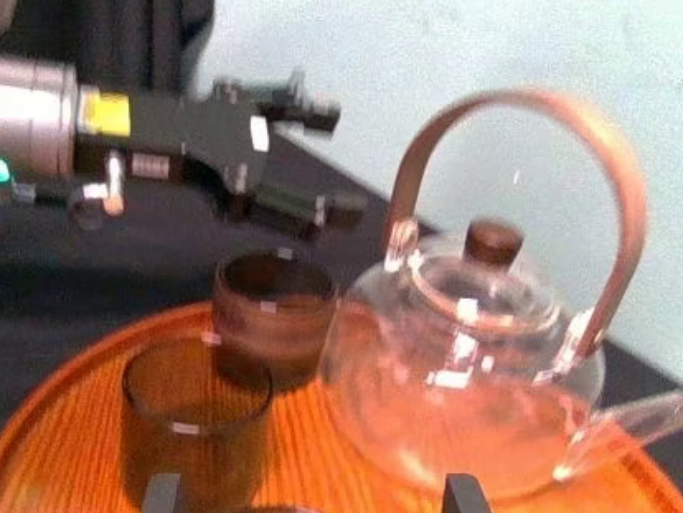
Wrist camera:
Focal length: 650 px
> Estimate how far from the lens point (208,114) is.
343 mm
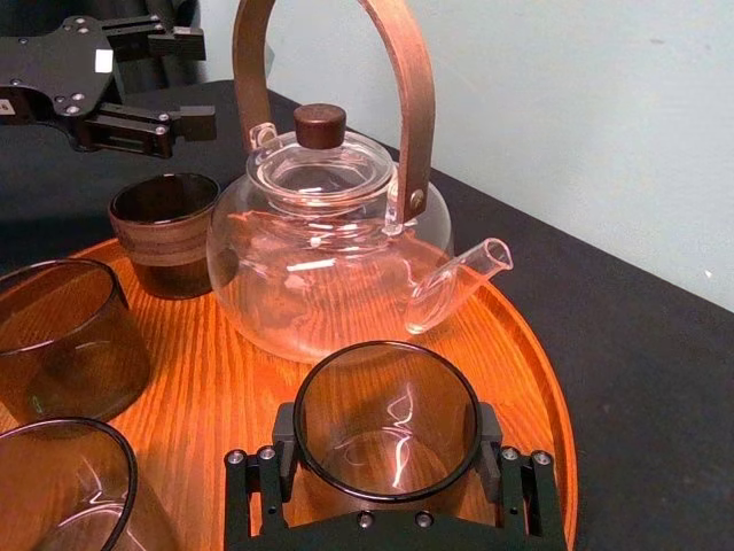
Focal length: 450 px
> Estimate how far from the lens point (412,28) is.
171 mm
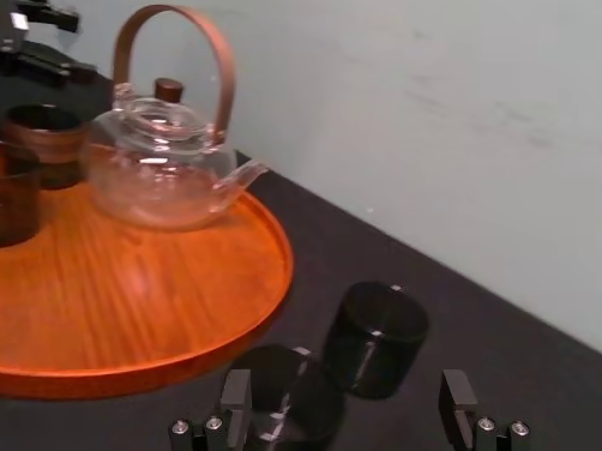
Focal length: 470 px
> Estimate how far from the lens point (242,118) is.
669 mm
